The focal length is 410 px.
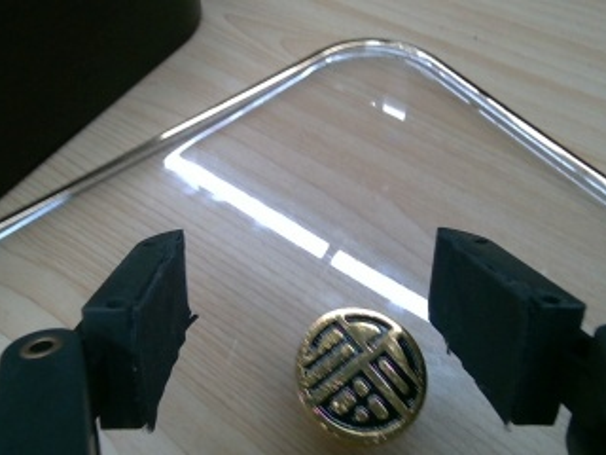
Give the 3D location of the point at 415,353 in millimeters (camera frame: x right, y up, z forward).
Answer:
(26, -29, 97)

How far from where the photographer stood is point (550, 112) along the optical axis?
190 mm

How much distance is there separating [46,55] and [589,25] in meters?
0.26

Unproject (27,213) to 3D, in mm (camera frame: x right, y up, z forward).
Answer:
(-112, 6, 158)

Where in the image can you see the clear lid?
(536, 150)

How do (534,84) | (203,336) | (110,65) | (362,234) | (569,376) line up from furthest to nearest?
(534,84)
(110,65)
(362,234)
(203,336)
(569,376)

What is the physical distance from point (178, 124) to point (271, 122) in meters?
0.04

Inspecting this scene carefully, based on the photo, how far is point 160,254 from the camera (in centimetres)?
8.4

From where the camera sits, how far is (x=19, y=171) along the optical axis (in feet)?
0.54

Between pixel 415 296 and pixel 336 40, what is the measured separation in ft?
0.46

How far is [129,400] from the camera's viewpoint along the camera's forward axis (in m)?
0.07

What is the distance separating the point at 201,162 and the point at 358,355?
0.350 feet

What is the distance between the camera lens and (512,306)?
0.07 m

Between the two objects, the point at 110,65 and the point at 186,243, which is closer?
the point at 186,243

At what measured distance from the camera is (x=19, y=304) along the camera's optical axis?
139mm

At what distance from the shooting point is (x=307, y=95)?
194mm

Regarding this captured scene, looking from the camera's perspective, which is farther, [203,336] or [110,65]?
[110,65]

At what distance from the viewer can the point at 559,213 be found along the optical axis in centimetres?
16.4
